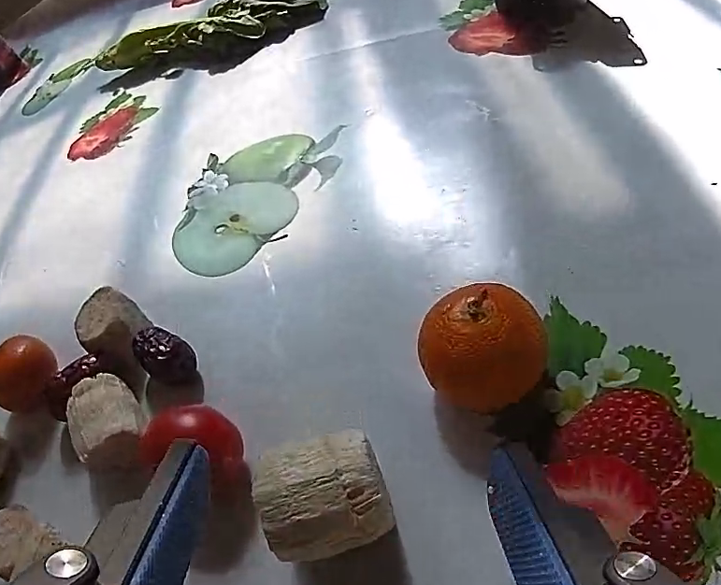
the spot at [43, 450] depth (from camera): 18.9 centimeters
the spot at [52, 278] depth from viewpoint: 25.5 centimeters
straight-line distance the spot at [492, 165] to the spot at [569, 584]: 17.3 centimeters
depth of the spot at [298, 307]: 19.8 centimeters
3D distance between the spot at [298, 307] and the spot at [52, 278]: 14.3 centimeters
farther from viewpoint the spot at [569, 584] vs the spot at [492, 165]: The spot at [492, 165]
